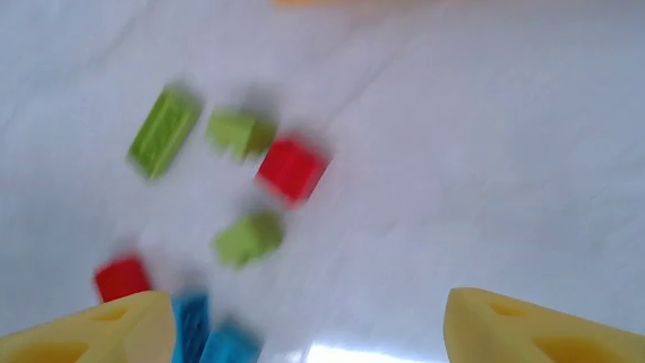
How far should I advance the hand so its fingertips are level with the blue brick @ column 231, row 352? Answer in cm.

13.0cm

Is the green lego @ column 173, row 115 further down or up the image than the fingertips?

up

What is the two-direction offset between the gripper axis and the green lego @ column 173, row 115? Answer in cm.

left 9.3cm / down 5.0cm

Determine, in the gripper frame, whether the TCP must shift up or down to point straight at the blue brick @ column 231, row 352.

down

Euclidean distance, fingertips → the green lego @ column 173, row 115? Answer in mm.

251mm

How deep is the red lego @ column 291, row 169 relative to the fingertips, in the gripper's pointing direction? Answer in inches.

6.4in

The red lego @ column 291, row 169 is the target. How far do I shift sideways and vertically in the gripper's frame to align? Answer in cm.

left 0.8cm / down 5.7cm

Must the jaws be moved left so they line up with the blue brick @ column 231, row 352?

yes

